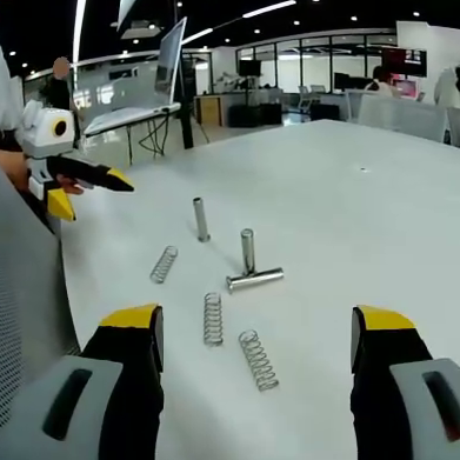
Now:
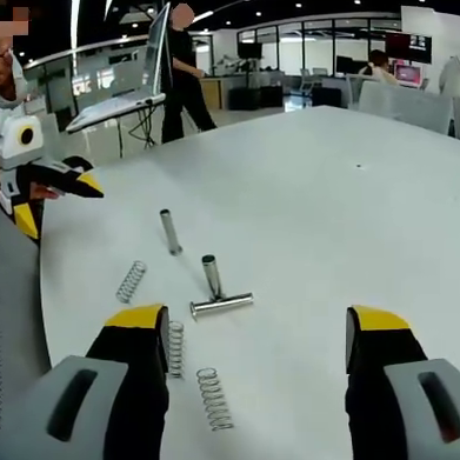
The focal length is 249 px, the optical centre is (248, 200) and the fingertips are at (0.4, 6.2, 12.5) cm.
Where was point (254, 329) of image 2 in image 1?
[287, 298]
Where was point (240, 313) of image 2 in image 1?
[273, 286]
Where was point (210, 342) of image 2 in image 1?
[247, 312]
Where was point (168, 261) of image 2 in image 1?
[198, 247]
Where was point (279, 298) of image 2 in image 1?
[304, 276]
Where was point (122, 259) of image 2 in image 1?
[153, 246]
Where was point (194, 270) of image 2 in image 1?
[224, 253]
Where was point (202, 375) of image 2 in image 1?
[244, 339]
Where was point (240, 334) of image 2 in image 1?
[274, 303]
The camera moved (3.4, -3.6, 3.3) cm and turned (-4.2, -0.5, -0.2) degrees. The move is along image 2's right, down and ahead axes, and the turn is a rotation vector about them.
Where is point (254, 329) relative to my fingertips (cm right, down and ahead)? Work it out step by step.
Same point in image 1: (287, 298)
Lens distortion: too large to triangulate
Depth: about 19.8 cm
Right of the camera: about 0.5 cm
Down from the camera: about 11.3 cm
From the fingertips = (right, down, depth) - fingertips = (0.5, 11.3, 19.8) - (0.4, 6.2, 12.5) = (0.1, 5.1, 7.3) cm
Between the fingers? no
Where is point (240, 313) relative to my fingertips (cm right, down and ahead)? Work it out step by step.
Same point in image 1: (273, 286)
Lens distortion: too large to triangulate
Depth: about 21.3 cm
Right of the camera: about -0.7 cm
Down from the camera: about 10.4 cm
From the fingertips = (right, down, depth) - fingertips = (-0.7, 10.4, 21.3) - (0.4, 6.2, 12.5) = (-1.1, 4.2, 8.8) cm
Between the fingers? no
